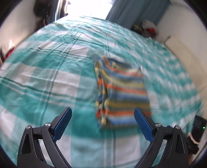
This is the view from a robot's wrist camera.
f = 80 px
Please compute the straight-line distance between the teal-and-white checked bedsheet at x=38, y=72 and point x=121, y=67. I need it in centimetres. Return JSON.
Answer:
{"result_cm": 31.6}
distance camera the teal-and-white checked bedsheet at x=38, y=72
I need it in centimetres. Return JSON.
Answer:
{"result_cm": 18.9}
Roughly how far is point x=53, y=113 from point x=162, y=123 in the actual scene? I need it in centimetres. Return JSON.
Answer:
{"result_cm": 38.5}
Estimate how far from the lens point x=121, y=67 is. I need it in centimetres. Return JSON.
Answer:
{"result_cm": 33.0}
